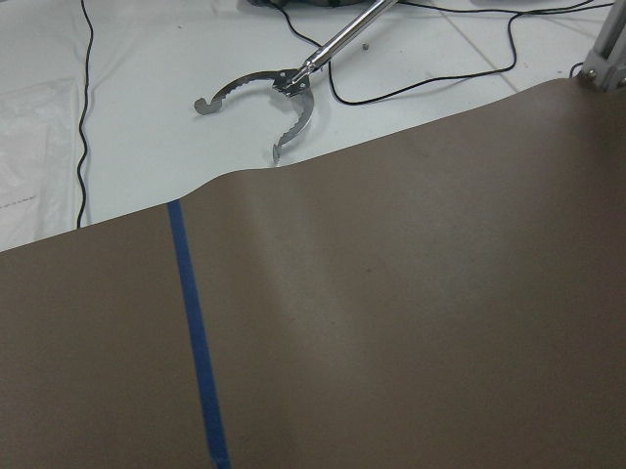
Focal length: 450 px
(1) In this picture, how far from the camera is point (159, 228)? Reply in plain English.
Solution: From where the picture was taken, point (159, 228) is about 34.6 centimeters away.
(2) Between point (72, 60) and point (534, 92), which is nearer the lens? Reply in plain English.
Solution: Between point (534, 92) and point (72, 60), the one that comes first in depth is point (534, 92).
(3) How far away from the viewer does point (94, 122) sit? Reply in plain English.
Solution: The z-distance from the camera to point (94, 122) is 58.7 centimeters.
